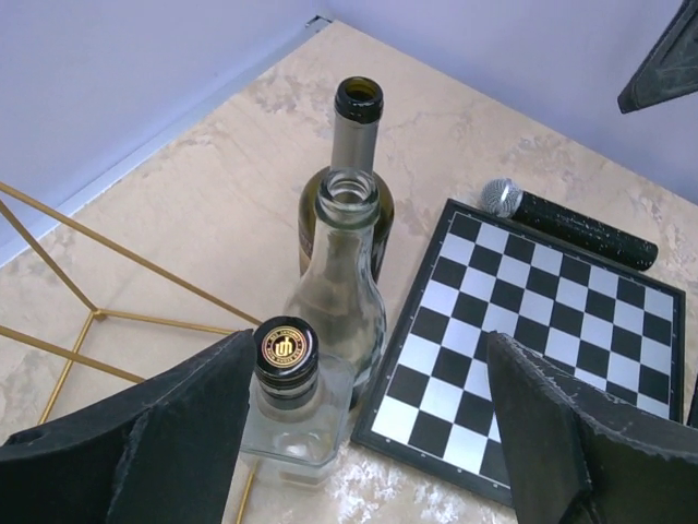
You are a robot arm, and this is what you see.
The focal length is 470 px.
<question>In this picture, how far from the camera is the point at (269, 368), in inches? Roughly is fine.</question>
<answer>8 in.</answer>
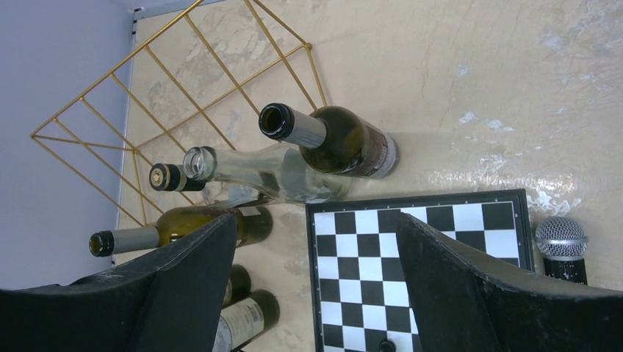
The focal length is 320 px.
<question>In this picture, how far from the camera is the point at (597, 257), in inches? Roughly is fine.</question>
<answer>15 in.</answer>
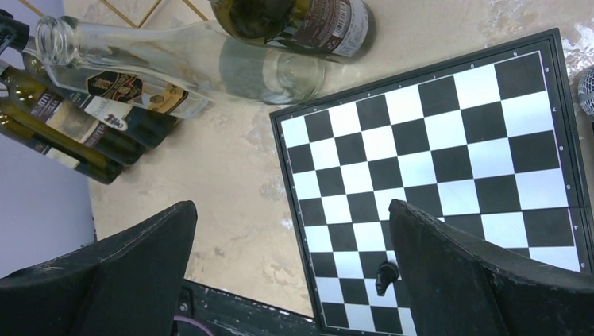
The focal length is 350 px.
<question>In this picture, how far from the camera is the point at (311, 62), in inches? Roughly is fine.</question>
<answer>16 in.</answer>
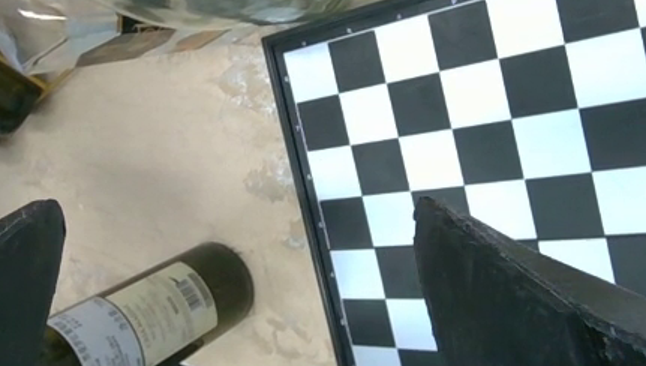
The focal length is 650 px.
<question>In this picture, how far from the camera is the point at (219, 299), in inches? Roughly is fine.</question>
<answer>20 in.</answer>
